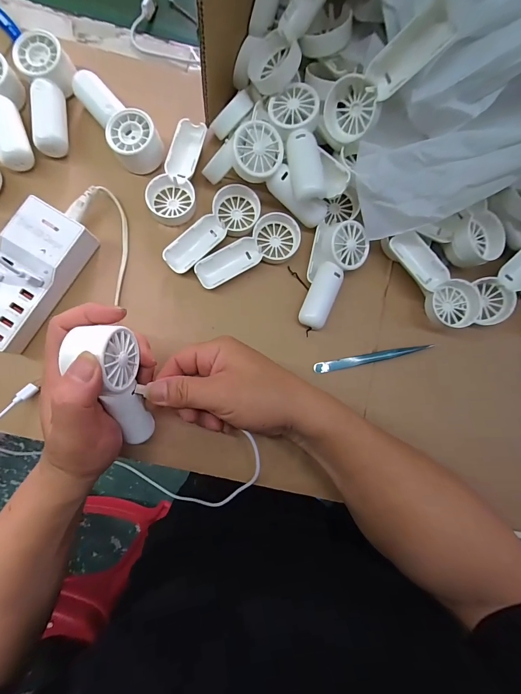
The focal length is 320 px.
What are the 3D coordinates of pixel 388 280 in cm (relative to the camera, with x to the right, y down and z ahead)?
(13.8, -7.2, 34.4)

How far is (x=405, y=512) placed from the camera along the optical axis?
25.4 centimetres

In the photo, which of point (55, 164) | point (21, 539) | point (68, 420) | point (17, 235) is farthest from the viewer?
point (55, 164)

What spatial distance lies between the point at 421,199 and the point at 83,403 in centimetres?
31.4

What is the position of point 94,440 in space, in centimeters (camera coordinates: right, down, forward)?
(-11.1, 6.3, 21.4)

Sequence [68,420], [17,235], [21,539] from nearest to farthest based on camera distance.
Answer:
[68,420] → [21,539] → [17,235]

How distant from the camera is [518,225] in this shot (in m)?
0.32

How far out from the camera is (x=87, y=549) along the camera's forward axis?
0.93m

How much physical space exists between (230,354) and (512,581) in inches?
10.65

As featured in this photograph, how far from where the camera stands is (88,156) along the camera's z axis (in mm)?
334

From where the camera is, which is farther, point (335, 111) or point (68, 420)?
point (335, 111)

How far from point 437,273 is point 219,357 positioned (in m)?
0.23

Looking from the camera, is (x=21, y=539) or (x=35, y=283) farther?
(x=35, y=283)

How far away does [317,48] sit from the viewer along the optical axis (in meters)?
0.29

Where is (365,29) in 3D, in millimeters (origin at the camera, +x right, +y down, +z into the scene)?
(92, -278, 280)

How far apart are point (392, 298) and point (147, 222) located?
0.882 ft

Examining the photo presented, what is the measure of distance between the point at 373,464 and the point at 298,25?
38.5 centimetres

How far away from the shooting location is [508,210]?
1.035 feet

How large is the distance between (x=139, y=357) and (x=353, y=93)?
0.986ft

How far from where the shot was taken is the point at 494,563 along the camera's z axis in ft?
0.80

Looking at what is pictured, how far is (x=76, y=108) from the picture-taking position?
0.34 m

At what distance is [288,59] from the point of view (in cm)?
28.5

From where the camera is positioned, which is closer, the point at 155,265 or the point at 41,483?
the point at 41,483
